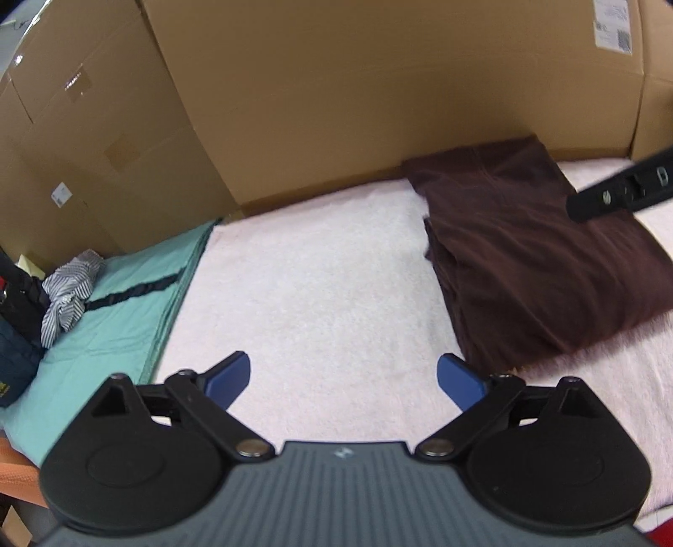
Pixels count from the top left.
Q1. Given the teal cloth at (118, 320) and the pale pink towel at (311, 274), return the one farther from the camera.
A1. The teal cloth.

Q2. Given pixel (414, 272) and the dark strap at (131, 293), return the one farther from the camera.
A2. The dark strap at (131, 293).

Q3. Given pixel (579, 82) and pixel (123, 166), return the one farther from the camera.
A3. Pixel (123, 166).

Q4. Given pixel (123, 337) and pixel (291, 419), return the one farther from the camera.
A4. Pixel (123, 337).

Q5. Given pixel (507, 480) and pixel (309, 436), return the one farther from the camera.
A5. Pixel (309, 436).

